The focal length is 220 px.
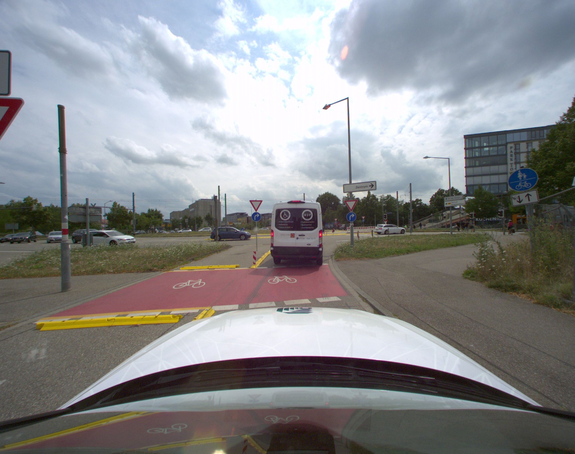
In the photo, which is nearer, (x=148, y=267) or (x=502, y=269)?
(x=502, y=269)

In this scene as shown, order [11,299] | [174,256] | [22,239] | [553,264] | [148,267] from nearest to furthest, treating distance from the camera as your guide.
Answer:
[553,264]
[11,299]
[148,267]
[174,256]
[22,239]

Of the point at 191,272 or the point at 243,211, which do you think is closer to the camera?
the point at 191,272

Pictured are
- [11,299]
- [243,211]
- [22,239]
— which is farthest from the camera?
[22,239]

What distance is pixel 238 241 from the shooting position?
22.2 metres

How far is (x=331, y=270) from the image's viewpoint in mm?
7479

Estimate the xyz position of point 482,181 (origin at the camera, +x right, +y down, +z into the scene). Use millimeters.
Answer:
(59039, -13559, 66541)

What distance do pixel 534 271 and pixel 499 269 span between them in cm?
92

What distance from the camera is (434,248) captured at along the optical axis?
1300 centimetres

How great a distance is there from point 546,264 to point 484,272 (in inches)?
40.6

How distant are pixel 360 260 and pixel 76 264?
11.8m

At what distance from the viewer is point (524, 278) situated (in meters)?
4.22

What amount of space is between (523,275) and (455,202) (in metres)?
26.9

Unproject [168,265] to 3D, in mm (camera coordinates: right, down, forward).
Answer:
(-4683, 1504, 8186)

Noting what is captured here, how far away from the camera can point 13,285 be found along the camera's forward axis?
19.9 ft

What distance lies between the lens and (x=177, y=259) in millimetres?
8897

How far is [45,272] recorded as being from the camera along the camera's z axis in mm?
7463

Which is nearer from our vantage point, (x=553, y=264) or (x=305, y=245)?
(x=553, y=264)

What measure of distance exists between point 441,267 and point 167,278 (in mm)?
8607

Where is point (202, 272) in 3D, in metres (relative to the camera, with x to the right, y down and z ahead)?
(-3.00, 1.54, 7.22)

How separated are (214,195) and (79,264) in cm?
855

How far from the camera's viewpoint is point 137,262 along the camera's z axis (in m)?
8.69

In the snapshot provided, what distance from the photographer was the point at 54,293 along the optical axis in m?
5.11
